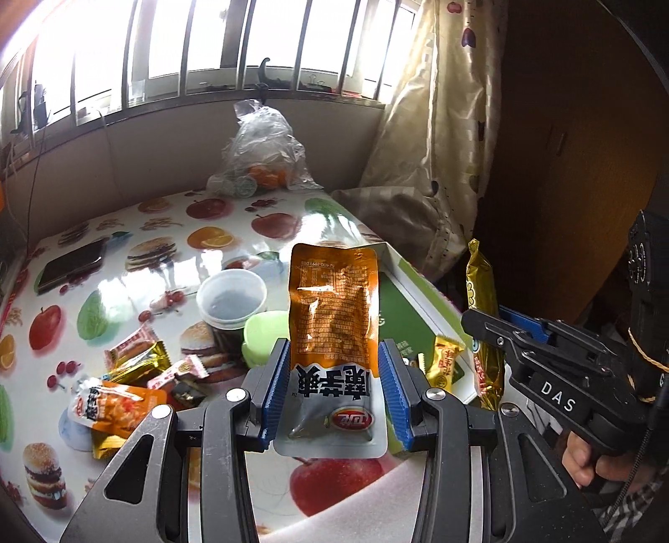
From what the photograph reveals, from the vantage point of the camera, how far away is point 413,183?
2.283ft

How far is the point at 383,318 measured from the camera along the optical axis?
31.2 cm

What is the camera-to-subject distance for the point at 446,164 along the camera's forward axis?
1.935ft

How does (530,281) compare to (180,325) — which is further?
(530,281)

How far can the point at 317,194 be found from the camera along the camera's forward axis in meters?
0.55

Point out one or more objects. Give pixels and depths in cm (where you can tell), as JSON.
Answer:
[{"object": "open round container", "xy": [231, 298], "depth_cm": 22.8}, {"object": "pale green jar", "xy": [264, 337], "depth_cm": 19.9}, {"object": "phone", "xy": [71, 264]}, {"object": "fruit-print tabletop", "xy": [126, 217], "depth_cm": 39.5}, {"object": "orange-and-silver snack pouch", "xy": [335, 334], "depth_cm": 12.6}, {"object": "red-and-white wrapped candy", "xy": [131, 345], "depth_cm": 20.6}]

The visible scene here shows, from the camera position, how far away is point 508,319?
158 mm

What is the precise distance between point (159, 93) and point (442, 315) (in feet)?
2.32

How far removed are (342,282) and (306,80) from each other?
681 millimetres

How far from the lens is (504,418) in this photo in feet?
0.19

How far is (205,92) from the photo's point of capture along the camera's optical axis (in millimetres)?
424

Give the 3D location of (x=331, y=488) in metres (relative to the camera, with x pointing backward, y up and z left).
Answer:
(-0.167, -0.177, 0.001)

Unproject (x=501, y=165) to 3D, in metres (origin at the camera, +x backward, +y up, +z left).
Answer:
(-0.672, 0.394, -0.577)

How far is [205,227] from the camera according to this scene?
0.41m

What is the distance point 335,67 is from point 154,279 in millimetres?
697

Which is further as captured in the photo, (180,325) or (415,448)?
(180,325)

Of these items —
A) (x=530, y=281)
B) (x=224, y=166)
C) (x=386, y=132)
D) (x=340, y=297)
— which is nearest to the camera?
(x=340, y=297)

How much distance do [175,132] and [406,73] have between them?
0.67 meters
